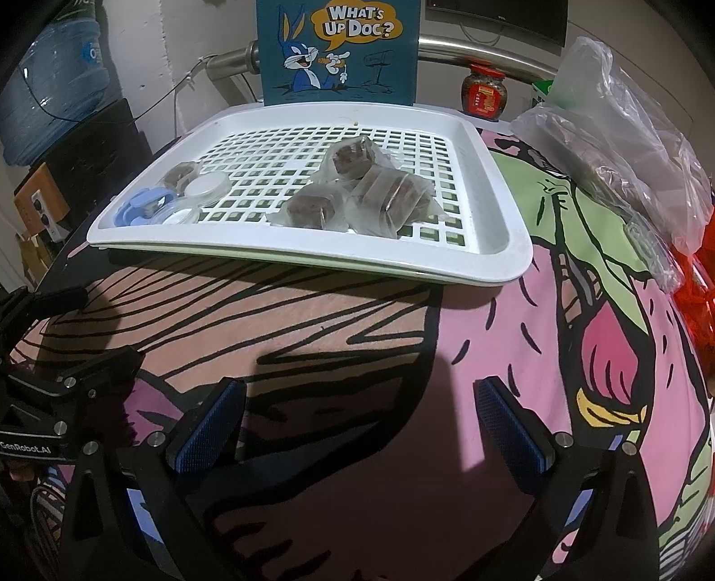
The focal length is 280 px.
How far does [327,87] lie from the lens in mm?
364

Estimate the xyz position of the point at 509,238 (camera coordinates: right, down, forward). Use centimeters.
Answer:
(7.5, -2.6, 12.1)

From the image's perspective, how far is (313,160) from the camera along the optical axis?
0.22 m

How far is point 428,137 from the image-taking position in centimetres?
26.0

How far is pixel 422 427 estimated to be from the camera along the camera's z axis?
0.10 m

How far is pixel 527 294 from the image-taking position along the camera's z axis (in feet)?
0.47

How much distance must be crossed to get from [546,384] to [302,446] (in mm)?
116

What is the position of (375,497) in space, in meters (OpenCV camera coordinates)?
(0.007, 0.078, 0.083)

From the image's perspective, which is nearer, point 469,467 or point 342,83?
point 469,467

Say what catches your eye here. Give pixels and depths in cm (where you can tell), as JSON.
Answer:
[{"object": "worktop", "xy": [514, 381], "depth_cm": 11.0}, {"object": "big blue water-cooler bottle", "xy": [50, 84]}]

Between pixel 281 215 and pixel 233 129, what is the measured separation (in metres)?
0.25

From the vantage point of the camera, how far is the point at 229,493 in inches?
3.19

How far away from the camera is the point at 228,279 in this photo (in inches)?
5.98

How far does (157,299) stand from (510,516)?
0.22 metres

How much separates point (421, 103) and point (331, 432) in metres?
0.56

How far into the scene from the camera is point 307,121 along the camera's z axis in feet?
0.93

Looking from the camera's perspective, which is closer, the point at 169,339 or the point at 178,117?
the point at 169,339
